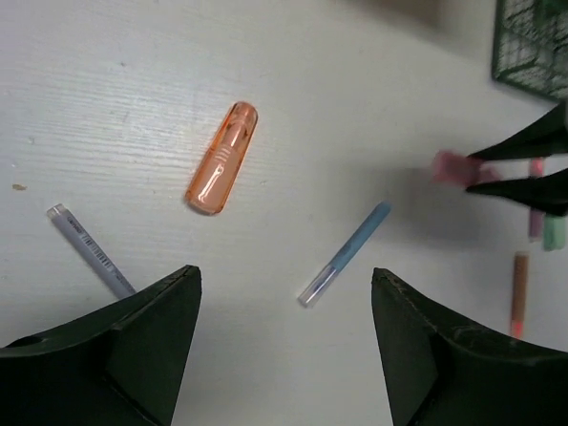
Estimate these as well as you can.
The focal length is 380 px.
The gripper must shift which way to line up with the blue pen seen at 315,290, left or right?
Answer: Should be right.
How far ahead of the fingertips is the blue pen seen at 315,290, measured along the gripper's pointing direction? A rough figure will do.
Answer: About 8 centimetres.
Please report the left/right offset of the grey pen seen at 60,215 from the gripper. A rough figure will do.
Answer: Just about 14 centimetres left.
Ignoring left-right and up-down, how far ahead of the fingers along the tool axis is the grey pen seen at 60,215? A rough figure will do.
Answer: 7 centimetres or so.
